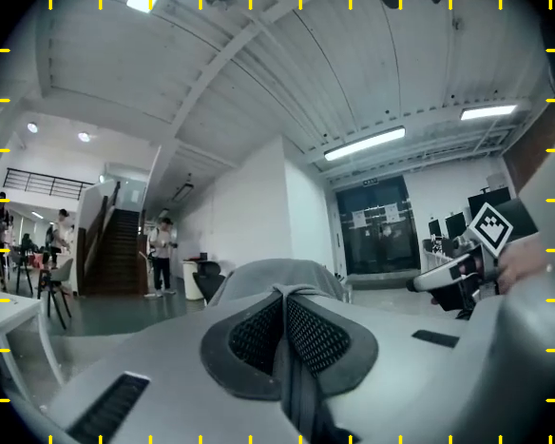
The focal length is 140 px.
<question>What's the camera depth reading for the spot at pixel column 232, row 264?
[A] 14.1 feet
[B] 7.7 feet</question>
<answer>[B] 7.7 feet</answer>
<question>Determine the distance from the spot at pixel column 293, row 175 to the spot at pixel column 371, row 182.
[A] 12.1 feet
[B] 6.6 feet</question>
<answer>[B] 6.6 feet</answer>
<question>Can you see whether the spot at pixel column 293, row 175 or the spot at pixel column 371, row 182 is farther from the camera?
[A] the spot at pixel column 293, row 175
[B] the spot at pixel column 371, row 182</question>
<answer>[B] the spot at pixel column 371, row 182</answer>
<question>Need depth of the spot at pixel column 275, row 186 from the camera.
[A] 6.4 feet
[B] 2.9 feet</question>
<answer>[A] 6.4 feet</answer>
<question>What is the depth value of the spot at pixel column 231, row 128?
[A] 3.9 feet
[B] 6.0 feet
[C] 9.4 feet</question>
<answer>[B] 6.0 feet</answer>
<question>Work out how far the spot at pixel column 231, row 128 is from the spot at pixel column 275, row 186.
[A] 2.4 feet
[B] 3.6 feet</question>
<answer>[B] 3.6 feet</answer>
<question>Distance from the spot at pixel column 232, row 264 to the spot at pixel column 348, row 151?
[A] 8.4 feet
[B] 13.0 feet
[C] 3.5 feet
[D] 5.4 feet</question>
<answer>[A] 8.4 feet</answer>
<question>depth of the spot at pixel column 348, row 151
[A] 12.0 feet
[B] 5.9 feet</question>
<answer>[B] 5.9 feet</answer>
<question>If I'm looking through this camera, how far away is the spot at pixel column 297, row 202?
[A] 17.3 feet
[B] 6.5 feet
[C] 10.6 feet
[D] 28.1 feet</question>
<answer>[B] 6.5 feet</answer>
